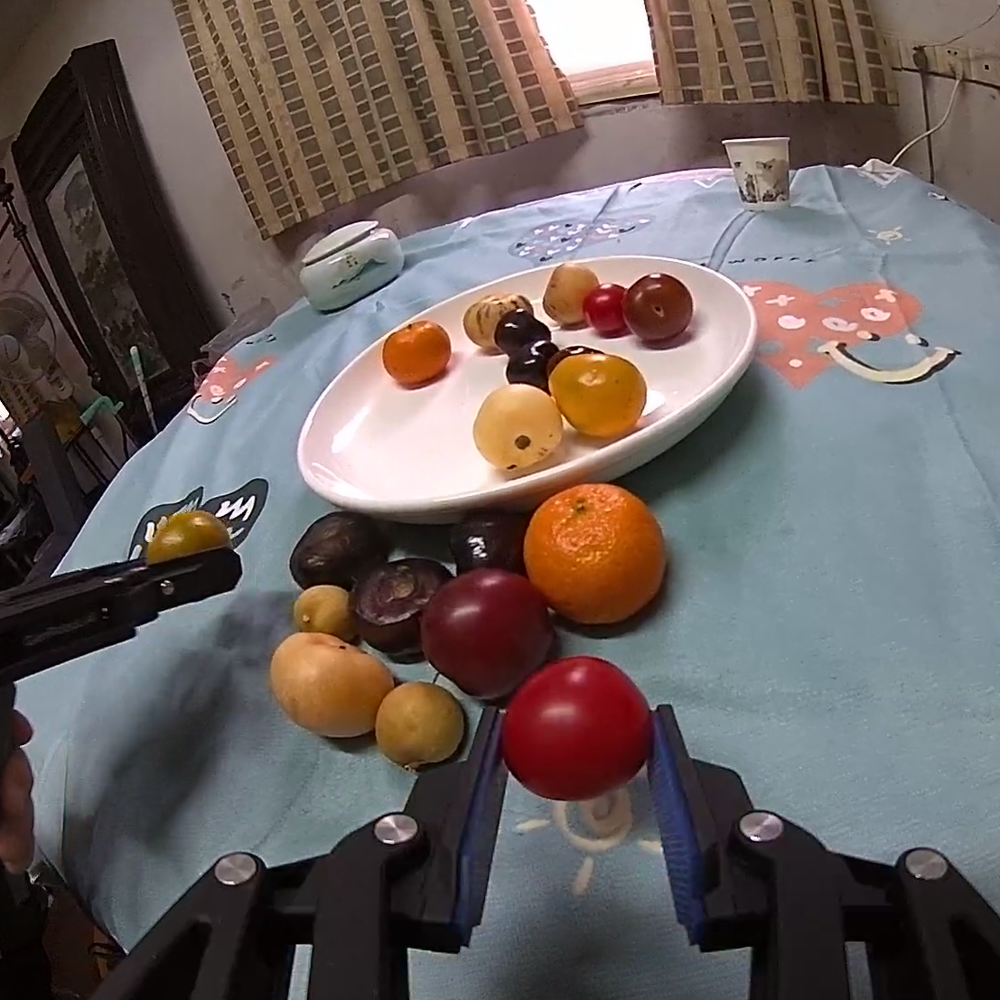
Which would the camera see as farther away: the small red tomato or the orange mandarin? The farther one is the orange mandarin.
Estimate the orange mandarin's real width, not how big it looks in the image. My estimate is 4.2 centimetres.
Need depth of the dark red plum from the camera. 15.9 centimetres, roughly.
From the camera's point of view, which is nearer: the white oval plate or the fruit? The fruit is in front.
